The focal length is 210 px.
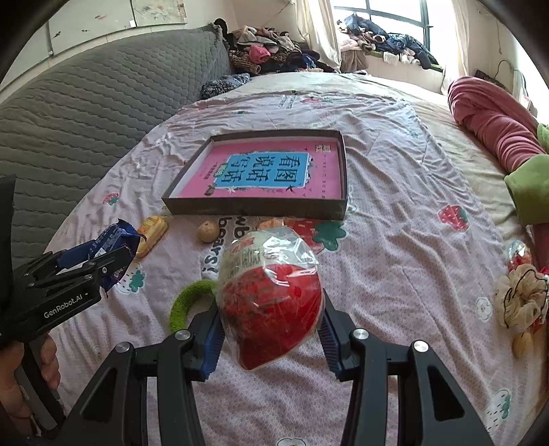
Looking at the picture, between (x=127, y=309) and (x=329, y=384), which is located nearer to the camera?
(x=329, y=384)

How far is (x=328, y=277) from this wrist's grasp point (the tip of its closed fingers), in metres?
0.114

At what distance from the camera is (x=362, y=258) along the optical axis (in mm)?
234

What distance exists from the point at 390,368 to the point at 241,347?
0.061 metres

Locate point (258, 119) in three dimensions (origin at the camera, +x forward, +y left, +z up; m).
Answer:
(0.528, 0.041, 0.340)

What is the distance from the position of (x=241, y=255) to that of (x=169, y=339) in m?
0.048

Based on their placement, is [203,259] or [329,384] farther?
[203,259]

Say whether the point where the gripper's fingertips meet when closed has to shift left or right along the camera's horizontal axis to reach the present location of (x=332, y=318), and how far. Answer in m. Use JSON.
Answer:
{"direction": "right", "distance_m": 0.025}

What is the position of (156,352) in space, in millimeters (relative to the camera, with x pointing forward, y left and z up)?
(65, 45, -44)

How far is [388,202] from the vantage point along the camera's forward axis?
0.284 m

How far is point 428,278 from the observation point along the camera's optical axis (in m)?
0.198

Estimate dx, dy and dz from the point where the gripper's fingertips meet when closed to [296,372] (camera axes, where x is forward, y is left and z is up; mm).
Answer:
(34, -20, -84)

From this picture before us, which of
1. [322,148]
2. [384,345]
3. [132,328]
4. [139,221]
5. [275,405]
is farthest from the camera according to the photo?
[322,148]

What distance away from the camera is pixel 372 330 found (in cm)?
17.7

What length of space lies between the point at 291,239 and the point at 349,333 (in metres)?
0.053

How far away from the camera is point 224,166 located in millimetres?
410

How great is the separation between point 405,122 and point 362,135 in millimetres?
214

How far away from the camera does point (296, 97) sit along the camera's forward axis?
2.145ft

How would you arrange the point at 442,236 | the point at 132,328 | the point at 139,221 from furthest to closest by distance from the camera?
the point at 139,221 > the point at 442,236 > the point at 132,328

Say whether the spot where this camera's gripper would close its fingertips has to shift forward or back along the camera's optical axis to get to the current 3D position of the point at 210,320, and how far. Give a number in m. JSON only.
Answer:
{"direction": "back", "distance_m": 0.044}

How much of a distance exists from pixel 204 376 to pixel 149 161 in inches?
24.45

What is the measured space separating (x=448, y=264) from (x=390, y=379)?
164mm

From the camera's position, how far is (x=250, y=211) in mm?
310

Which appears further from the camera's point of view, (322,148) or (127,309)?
(322,148)

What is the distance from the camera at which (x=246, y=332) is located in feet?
0.256

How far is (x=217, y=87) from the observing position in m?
0.982

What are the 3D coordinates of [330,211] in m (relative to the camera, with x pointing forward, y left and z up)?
(0.277, -0.077, 0.038)
